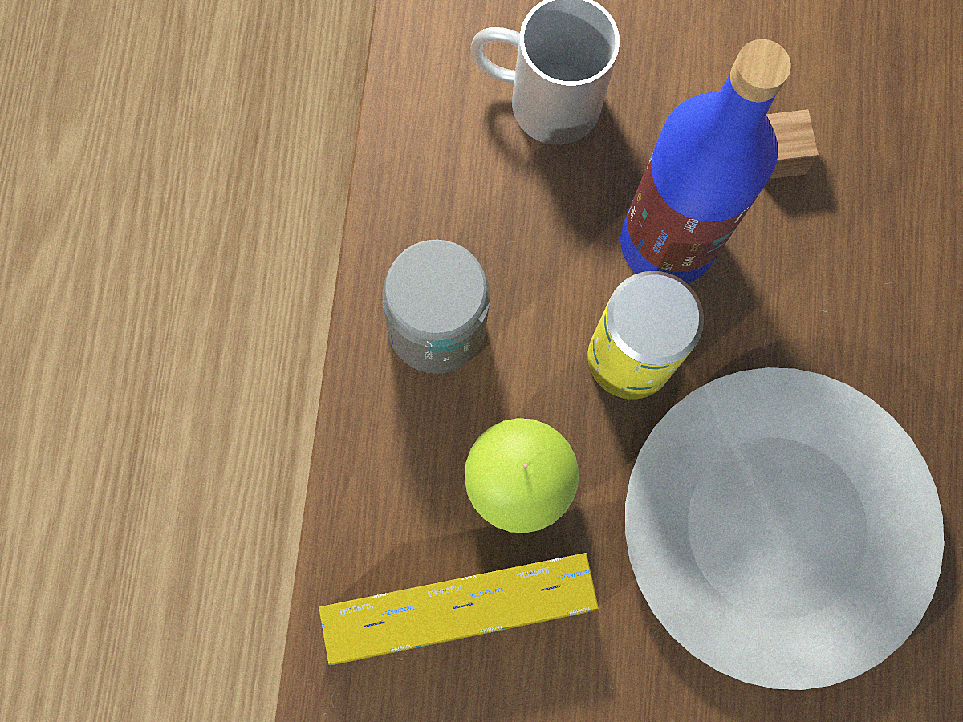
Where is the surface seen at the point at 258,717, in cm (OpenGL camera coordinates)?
(-29.8, -47.7, -167.7)

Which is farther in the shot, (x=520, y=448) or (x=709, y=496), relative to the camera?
(x=709, y=496)

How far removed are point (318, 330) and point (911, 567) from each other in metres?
1.061

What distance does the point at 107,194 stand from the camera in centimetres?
184.2

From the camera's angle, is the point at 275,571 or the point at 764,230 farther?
the point at 275,571

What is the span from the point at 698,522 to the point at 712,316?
0.161 m

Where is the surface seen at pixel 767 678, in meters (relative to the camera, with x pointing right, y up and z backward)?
(0.203, -0.225, -0.889)

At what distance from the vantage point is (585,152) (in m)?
1.002

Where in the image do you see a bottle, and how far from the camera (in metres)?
[707, 168], 0.777 metres

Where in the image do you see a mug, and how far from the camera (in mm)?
(560, 54), 1001 mm

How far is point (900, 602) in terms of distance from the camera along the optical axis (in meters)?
0.909

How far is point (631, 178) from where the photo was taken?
0.998 metres

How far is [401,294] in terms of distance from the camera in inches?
33.76

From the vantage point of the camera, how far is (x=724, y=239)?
88.7 centimetres

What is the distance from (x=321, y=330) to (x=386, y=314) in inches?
37.17

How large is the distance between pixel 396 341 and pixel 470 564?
173mm

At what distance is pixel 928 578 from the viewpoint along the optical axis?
90.9 cm

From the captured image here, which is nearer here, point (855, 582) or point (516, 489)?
point (516, 489)

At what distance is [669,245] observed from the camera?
89.1cm
